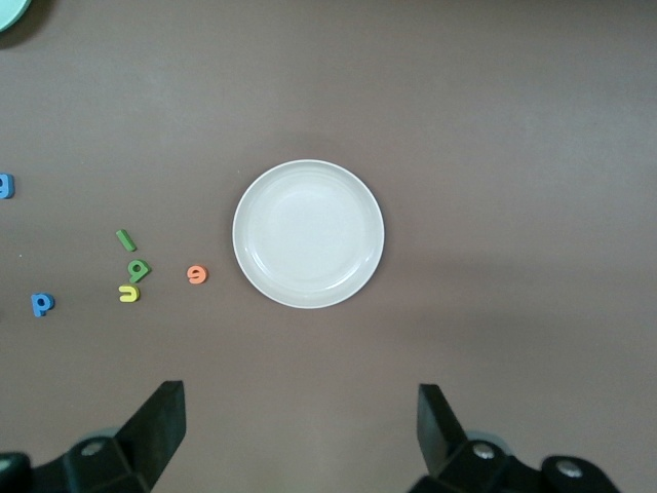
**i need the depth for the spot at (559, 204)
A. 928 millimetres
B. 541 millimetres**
B.

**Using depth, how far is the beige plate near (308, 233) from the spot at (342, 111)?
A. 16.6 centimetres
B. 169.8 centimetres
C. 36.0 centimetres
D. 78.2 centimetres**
A.

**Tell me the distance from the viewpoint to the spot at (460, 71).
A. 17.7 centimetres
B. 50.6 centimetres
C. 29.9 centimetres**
B.

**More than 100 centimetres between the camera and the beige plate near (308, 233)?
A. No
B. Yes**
A.

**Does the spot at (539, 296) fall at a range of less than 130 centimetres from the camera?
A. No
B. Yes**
B.

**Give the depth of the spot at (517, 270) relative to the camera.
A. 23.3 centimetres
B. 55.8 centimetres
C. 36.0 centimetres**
B.

